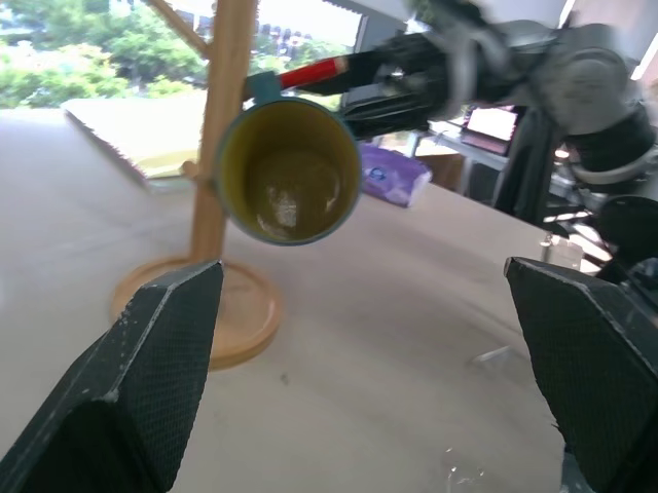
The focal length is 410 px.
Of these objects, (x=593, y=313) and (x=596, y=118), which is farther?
(x=596, y=118)

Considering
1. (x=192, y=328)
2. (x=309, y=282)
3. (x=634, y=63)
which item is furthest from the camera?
(x=309, y=282)

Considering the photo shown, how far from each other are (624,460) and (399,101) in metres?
0.26

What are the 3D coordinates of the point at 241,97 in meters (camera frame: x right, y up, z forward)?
(-0.052, 0.090, 0.240)

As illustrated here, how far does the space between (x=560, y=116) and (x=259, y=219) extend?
23.9 centimetres

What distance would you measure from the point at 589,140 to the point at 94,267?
0.40m

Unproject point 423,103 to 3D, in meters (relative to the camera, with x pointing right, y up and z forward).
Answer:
(0.065, 0.101, 0.281)

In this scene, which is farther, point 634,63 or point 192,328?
point 634,63

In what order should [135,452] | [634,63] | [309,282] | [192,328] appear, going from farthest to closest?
[309,282] → [634,63] → [192,328] → [135,452]

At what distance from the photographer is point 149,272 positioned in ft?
0.98

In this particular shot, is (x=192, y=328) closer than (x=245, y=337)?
Yes

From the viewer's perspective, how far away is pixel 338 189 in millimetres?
250

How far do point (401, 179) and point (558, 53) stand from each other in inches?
14.31

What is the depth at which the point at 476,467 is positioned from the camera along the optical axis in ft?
0.80

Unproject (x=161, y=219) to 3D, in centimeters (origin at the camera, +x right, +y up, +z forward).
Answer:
(-17.3, 3.0, 42.0)

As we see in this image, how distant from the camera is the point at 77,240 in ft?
1.14

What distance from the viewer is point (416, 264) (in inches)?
18.10

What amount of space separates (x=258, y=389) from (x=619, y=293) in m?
0.22

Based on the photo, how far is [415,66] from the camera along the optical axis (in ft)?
0.92

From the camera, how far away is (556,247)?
1.935 ft

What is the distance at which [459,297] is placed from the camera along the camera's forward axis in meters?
0.42

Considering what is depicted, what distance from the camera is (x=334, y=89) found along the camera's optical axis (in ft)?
0.93

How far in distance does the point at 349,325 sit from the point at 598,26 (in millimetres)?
281
